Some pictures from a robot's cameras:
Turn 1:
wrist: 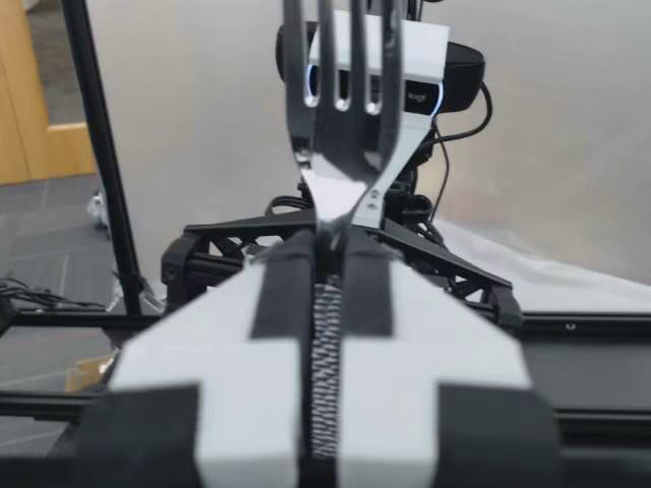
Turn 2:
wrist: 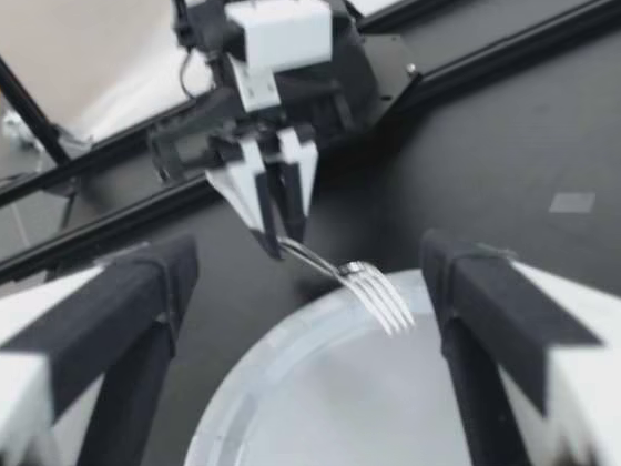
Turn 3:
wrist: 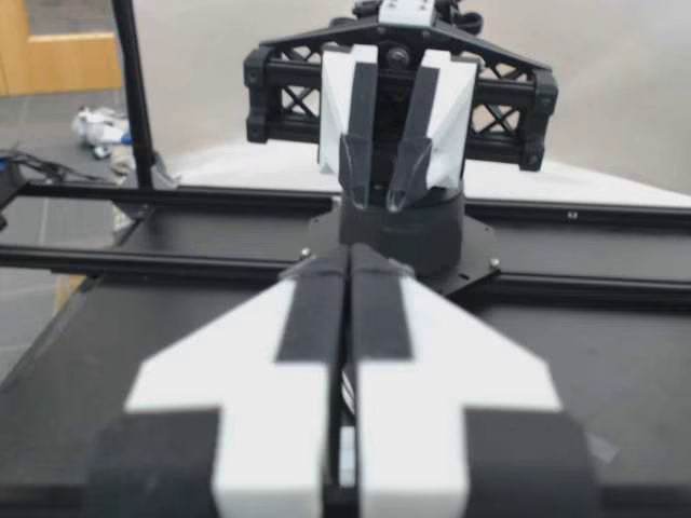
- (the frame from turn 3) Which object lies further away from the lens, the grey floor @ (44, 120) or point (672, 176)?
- the grey floor @ (44, 120)
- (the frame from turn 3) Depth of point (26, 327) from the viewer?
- 184.4 cm
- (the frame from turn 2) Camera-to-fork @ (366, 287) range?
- 47.6 cm
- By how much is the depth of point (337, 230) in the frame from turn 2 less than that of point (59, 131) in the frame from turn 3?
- 257.4 cm
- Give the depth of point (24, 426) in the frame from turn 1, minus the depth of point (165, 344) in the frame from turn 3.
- 90.6 cm
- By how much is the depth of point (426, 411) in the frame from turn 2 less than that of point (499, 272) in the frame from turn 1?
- 47.3 cm
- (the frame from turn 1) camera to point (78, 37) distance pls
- 65.1 cm
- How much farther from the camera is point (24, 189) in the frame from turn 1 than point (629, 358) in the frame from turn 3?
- 295.8 cm
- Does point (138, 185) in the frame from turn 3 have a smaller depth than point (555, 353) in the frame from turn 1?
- no
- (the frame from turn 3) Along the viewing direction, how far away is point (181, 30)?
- 79.5 cm
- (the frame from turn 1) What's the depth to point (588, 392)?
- 64.6 cm
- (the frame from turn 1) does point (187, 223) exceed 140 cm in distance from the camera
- no
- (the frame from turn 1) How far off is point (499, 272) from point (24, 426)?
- 119.9 cm
